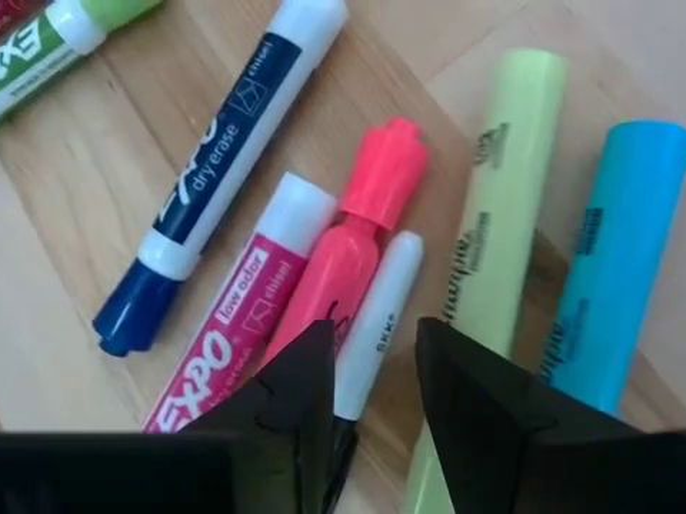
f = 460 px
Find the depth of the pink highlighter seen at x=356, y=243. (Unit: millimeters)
I'd say 120mm.
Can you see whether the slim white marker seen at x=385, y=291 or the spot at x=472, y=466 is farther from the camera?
the slim white marker seen at x=385, y=291
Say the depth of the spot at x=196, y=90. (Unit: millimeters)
That's 153mm.
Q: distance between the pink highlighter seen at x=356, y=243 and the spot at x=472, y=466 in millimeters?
It's about 61mm.
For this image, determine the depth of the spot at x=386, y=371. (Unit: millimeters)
Looks like 128mm.
